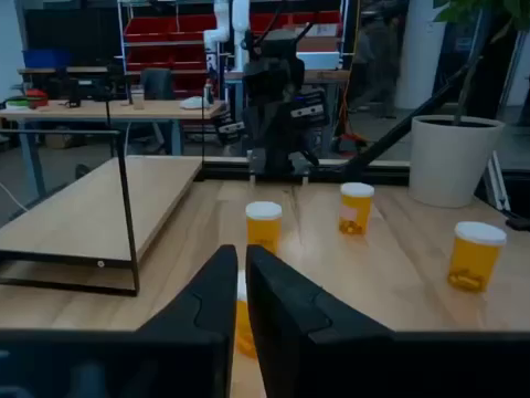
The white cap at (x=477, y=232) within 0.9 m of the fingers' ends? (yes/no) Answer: Yes
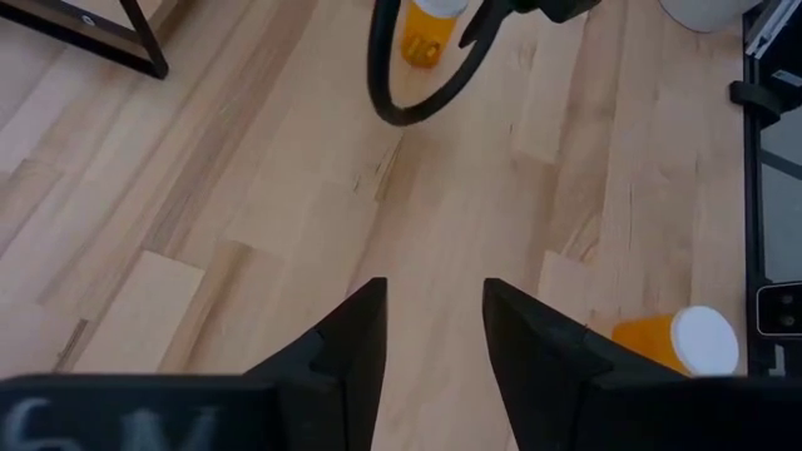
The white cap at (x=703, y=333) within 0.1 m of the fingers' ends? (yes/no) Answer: No
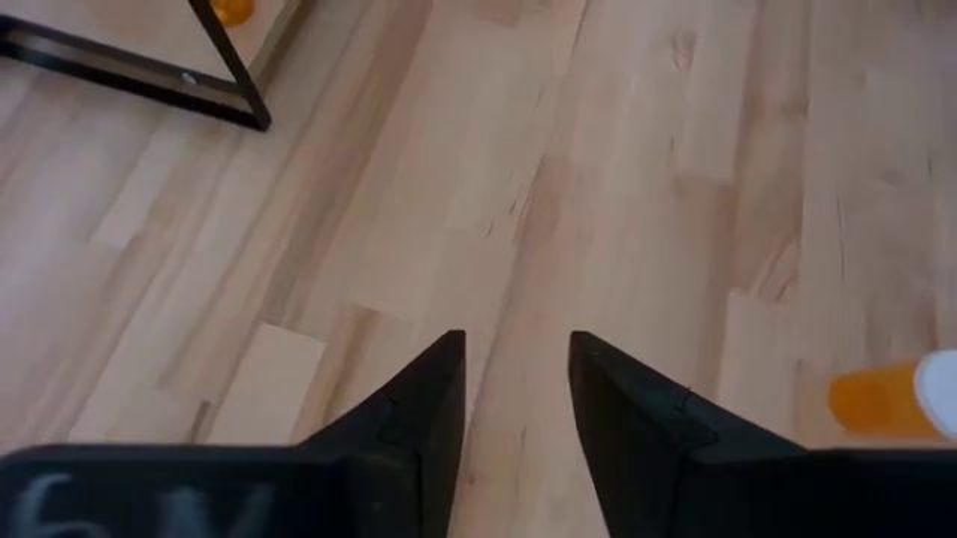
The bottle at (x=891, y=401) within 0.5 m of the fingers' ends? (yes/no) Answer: Yes
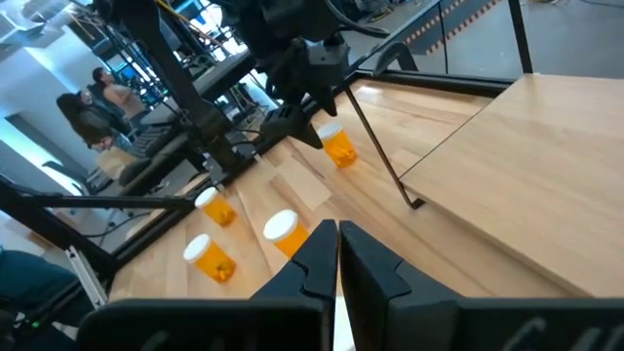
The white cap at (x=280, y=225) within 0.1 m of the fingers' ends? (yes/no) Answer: No
